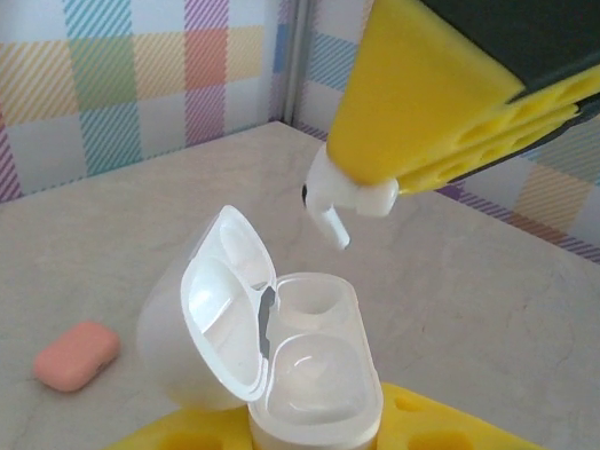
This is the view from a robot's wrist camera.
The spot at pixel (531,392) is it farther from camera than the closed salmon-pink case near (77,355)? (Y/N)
Y
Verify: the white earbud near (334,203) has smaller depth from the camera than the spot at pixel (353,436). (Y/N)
N
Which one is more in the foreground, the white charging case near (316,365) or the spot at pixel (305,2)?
the white charging case near (316,365)
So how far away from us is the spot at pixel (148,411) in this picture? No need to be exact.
33 cm
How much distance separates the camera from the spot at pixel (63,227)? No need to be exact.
51 cm
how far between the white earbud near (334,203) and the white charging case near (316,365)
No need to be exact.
4 cm
